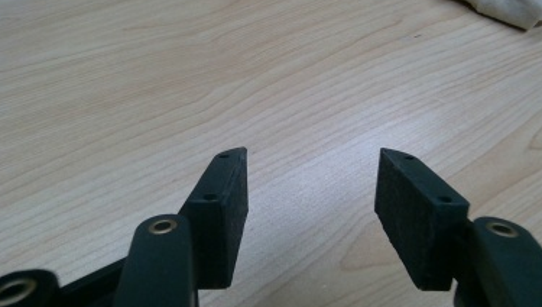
| camera-to-spot at x=9, y=222 distance | 15.8 cm |
| deeper of the spot at x=320, y=60 and the spot at x=236, y=122 | the spot at x=320, y=60 |
| real distance the spot at x=479, y=122 to the spot at x=52, y=104 | 26.1 cm |
| Distance (the spot at x=236, y=122, the spot at x=320, y=60) | 7.6 cm |
